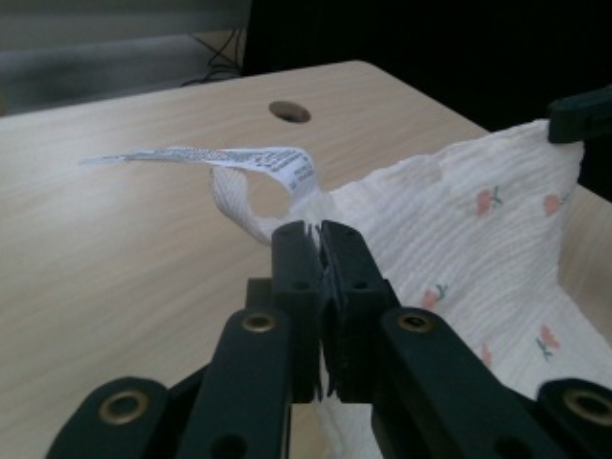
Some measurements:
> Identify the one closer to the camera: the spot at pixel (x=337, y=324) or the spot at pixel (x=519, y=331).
The spot at pixel (x=337, y=324)
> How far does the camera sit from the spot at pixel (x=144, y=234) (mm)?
278 millimetres
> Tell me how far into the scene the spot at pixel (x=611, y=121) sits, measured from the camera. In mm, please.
268 millimetres
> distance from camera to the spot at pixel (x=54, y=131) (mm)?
329 millimetres
